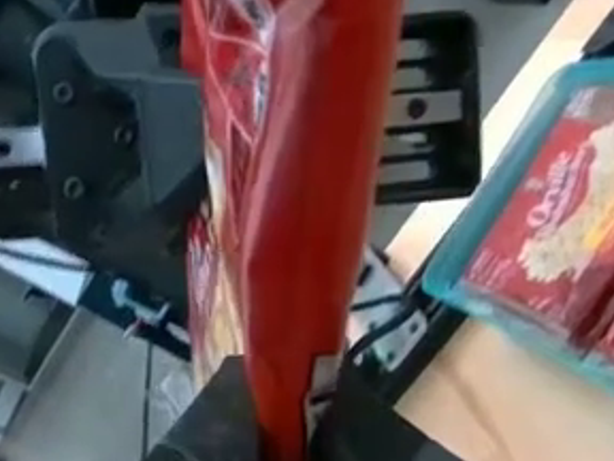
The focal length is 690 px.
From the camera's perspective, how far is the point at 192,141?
0.142m

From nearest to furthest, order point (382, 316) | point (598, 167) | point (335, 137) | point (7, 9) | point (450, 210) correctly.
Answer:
point (335, 137) → point (7, 9) → point (598, 167) → point (382, 316) → point (450, 210)

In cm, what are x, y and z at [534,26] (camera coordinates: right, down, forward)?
(75.9, -69.5, 255.1)

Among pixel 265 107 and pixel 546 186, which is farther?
pixel 546 186

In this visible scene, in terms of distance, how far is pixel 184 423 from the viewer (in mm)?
77

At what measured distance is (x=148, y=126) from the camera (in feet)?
0.501

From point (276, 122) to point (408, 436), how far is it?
3.8 cm

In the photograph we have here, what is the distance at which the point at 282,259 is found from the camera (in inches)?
3.22

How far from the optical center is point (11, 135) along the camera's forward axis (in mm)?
183

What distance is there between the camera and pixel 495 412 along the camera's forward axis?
0.483 meters

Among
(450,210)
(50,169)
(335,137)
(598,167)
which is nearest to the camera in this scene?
(335,137)

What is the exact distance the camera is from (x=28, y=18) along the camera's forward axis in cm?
24.2

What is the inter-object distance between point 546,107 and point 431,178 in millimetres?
329

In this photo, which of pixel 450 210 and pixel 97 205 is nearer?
pixel 97 205

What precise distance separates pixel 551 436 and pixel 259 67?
0.408 meters

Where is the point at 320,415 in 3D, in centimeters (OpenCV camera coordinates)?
(0.1, 2.2, 8.2)

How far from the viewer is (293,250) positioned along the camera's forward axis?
0.268ft

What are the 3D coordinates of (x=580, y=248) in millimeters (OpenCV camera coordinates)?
(156, 11, 430)

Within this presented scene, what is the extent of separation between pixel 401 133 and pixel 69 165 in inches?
4.08

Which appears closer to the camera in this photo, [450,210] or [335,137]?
[335,137]

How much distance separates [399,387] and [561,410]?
0.514 ft

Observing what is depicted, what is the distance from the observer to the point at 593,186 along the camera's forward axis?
17.79 inches
